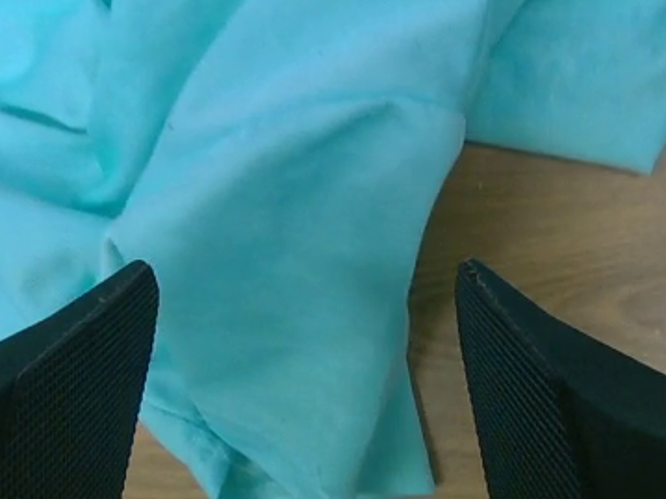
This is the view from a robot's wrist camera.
the teal shirt near (x=290, y=67) distance from viewpoint (centimetres):
19
the spot at (x=444, y=490)/the spot at (x=494, y=403) farther from lens:
spot at (x=444, y=490)
farther from lens, the spot at (x=598, y=451) or the spot at (x=138, y=468):
spot at (x=138, y=468)
lens-to-spot at (x=429, y=130) distance (centimetres):
18
estimated depth of the spot at (x=501, y=318) (centimetres):
11
the spot at (x=336, y=253) depth from viewpoint (centimetres):
20
distance from the spot at (x=501, y=318) to the teal shirt near (x=290, y=67) (centimetres):
10
